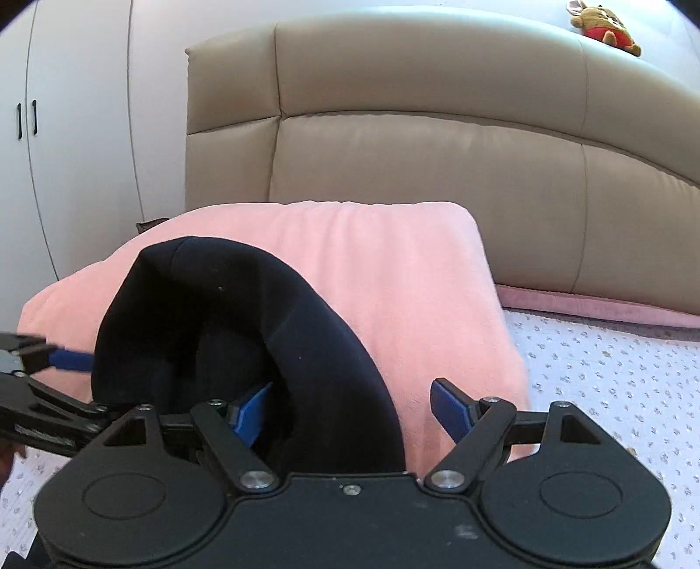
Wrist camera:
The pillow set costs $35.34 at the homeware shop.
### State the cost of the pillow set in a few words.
$35.34

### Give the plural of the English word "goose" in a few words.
Geese

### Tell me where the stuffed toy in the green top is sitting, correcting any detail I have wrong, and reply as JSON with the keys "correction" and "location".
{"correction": "The toy's top is red, not green", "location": "on top of the headboard"}

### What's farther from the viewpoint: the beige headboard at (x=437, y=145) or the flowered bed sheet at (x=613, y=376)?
the beige headboard

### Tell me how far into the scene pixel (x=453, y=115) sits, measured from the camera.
approximately 23.6 inches

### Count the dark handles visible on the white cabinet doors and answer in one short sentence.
There are two dark handles.

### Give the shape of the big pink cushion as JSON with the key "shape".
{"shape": "rectangular with rounded corners"}

